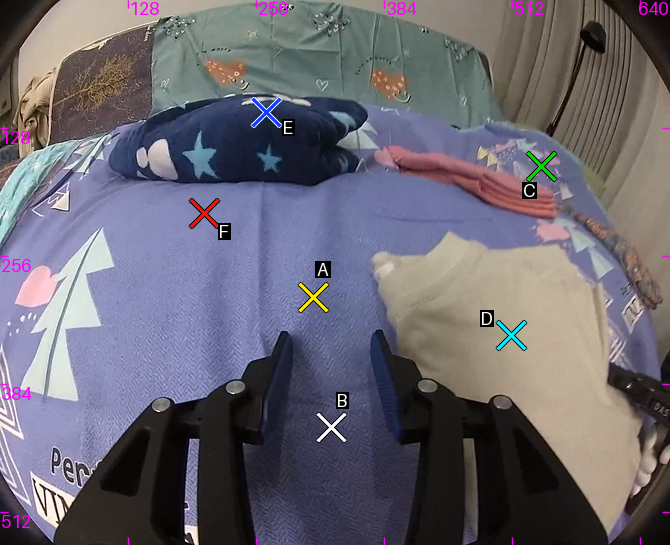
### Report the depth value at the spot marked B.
About 99 mm from the camera.

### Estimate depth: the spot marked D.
Somewhere near 131 mm.

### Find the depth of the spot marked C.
The camera is 504 mm from the spot marked C.

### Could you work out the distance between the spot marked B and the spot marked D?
roughly 121 mm

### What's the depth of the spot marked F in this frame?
Its depth is about 192 mm.

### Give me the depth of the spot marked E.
Roughly 210 mm from the viewpoint.

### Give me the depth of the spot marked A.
Somewhere near 145 mm.

